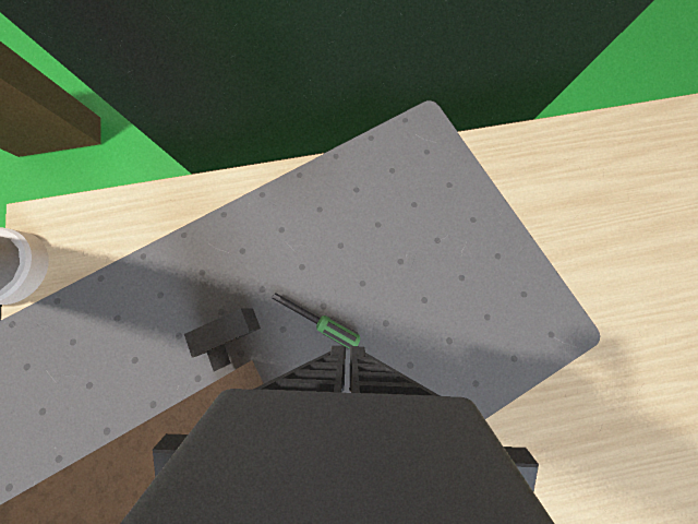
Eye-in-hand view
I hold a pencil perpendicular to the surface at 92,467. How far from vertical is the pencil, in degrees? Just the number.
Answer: 90
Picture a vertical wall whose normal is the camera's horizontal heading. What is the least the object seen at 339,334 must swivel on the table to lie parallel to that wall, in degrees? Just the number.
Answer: 29
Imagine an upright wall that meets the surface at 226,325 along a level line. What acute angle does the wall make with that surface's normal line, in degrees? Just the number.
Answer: 0
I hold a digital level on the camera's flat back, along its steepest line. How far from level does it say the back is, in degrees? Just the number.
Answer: 10
